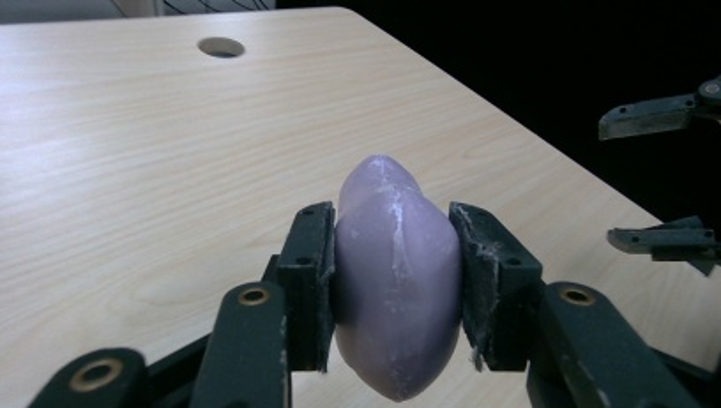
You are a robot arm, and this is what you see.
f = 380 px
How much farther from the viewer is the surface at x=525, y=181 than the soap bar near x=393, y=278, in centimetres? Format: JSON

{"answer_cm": 30.6}

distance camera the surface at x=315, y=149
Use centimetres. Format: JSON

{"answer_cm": 34.1}

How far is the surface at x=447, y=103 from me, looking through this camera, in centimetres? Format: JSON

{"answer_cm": 46.2}

